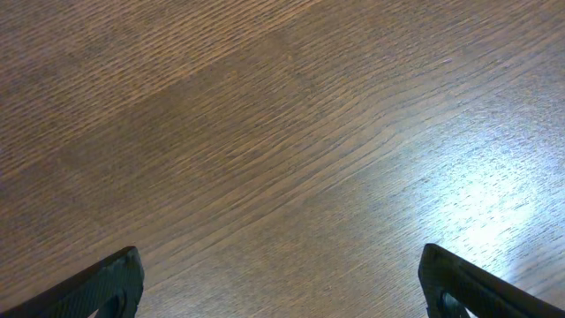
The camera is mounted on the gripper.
Does point x=255, y=187 lie beyond 8.5 centimeters of the camera?
Answer:
yep
Camera distance of point x=88, y=215?
Answer:
roughly 17.6 centimeters
Point x=41, y=228 — depth?
Answer:
roughly 17.3 centimeters
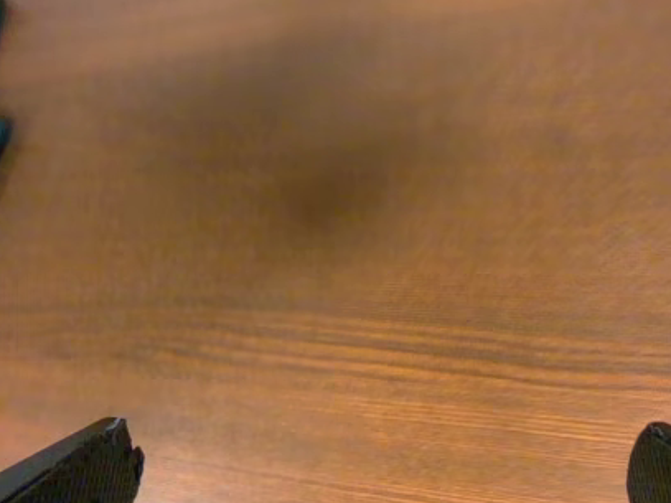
Does point x=109, y=150 lie beyond 100 centimeters of the camera?
Answer:
nope
Camera distance of point x=229, y=439?
Answer:
roughly 36.9 centimeters
Point x=554, y=385 — depth?
Answer:
roughly 29.9 centimeters
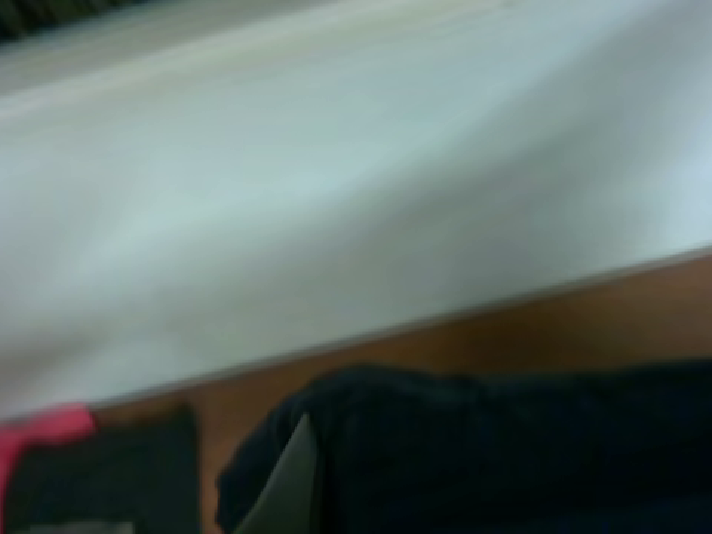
Does point x=126, y=157 lie beyond 70 centimeters of the camera?
Answer:
nope
Camera distance of point x=82, y=157?
Answer:
roughly 31.0 centimeters
Point x=129, y=368 — depth?
Answer:
roughly 53.1 centimeters
